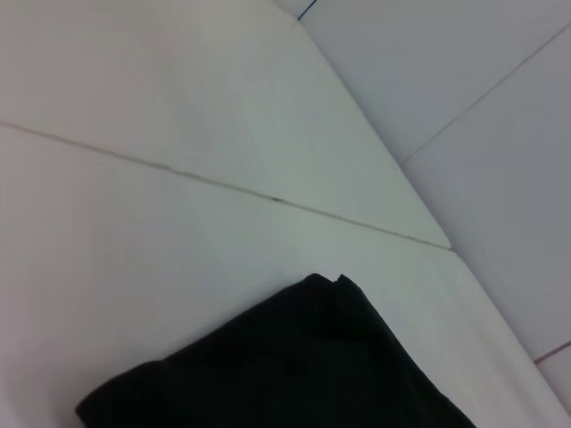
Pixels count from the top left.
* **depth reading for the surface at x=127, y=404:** 238 mm
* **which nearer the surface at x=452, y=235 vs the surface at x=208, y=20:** the surface at x=208, y=20
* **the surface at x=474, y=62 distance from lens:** 908 mm
